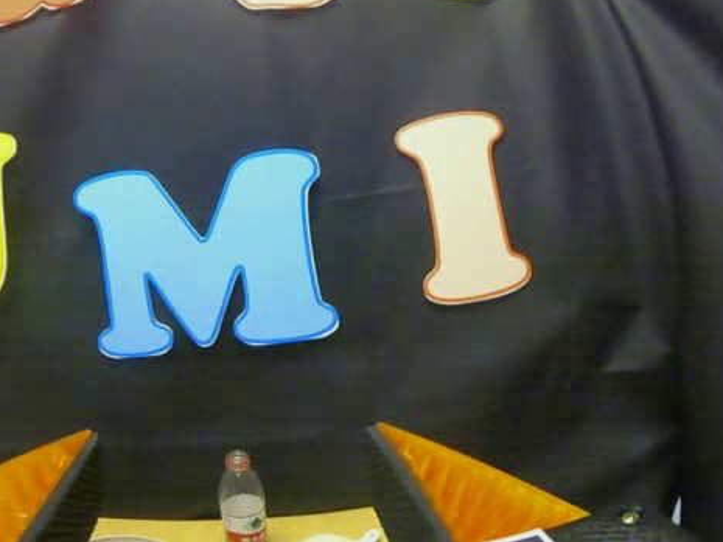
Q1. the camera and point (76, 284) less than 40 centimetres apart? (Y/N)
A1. N

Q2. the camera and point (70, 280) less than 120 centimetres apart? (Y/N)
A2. Y

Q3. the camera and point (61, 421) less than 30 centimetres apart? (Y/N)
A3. N

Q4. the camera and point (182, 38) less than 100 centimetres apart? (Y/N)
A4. Y

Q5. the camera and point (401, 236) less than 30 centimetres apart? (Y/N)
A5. N

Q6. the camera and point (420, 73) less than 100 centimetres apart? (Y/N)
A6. Y

